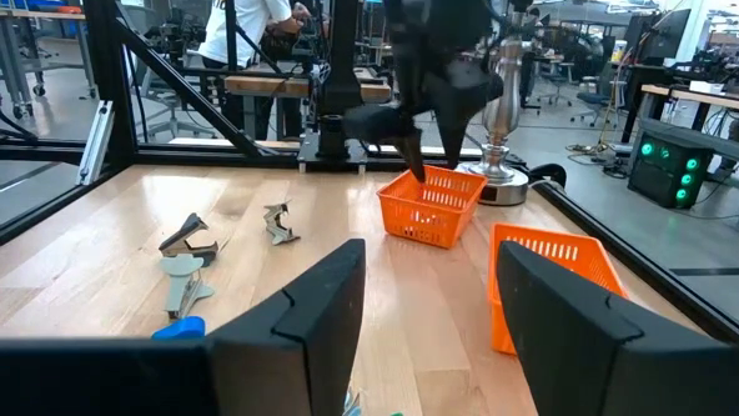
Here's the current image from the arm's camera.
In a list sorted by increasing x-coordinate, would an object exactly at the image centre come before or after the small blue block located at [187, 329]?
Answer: after
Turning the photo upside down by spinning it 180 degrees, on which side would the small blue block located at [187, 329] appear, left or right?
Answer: right
